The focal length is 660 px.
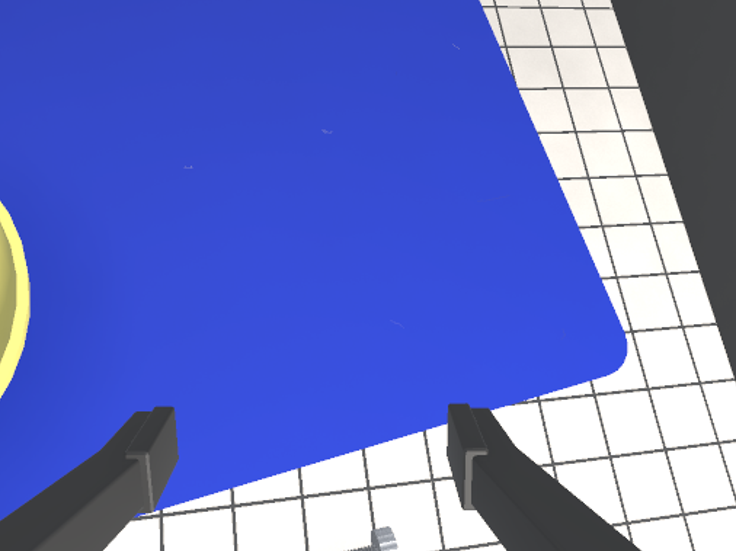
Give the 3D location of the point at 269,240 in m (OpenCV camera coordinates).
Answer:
(-0.037, -0.013, 0.245)

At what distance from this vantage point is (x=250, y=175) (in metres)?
0.253

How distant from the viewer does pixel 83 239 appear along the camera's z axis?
231 mm

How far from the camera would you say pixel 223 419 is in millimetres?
220

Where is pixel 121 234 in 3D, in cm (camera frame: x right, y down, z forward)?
(-8.9, -1.5, 23.4)

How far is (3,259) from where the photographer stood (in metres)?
0.199

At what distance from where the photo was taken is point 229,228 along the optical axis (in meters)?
0.243

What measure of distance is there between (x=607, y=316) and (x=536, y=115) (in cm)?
9.3

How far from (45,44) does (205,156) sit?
0.079 meters

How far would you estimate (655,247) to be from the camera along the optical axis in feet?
0.917

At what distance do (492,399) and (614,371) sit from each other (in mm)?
51

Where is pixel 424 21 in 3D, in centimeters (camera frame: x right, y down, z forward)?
(2.5, -11.4, 29.6)

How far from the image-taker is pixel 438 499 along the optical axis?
22.6 cm

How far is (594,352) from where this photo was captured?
256 mm

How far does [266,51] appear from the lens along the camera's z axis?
274 millimetres
